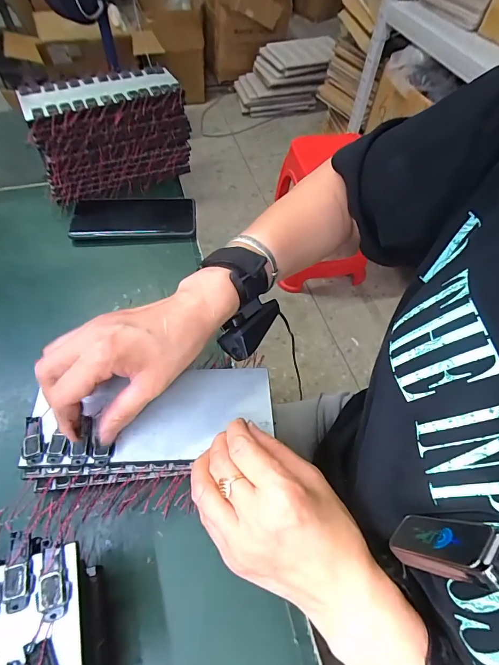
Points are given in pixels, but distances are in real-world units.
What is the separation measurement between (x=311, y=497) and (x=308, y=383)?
36.49 inches

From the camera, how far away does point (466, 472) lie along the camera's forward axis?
196mm

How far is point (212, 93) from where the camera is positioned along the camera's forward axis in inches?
82.92

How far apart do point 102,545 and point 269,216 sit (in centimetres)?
31.6

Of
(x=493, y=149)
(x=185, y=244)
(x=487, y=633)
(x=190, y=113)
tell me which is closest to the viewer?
(x=487, y=633)

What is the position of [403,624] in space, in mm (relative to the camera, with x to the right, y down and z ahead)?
(89, 169, 199)

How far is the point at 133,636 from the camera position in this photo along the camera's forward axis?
0.24 metres

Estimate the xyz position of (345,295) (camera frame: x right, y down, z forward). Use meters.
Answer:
(0.362, -0.137, 1.346)

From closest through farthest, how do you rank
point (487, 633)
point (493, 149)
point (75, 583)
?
point (487, 633)
point (75, 583)
point (493, 149)

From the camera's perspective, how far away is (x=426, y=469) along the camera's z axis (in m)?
0.22

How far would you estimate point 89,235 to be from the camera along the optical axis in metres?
0.45

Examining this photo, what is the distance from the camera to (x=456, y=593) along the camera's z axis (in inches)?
7.18

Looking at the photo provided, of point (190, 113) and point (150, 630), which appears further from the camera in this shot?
point (190, 113)

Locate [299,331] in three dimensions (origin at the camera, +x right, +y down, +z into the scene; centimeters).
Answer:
(17.4, 0.0, 123.0)

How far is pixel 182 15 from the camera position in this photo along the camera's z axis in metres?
1.88

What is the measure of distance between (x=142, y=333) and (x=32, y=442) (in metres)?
0.13

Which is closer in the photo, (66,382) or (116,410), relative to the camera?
(66,382)

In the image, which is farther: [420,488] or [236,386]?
[236,386]

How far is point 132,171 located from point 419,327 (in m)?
0.46

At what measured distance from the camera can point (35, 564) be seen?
0.644 ft

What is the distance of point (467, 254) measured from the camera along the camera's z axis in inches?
8.45

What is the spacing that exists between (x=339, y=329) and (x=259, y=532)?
44.68 inches

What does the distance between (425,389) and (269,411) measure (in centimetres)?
12.8
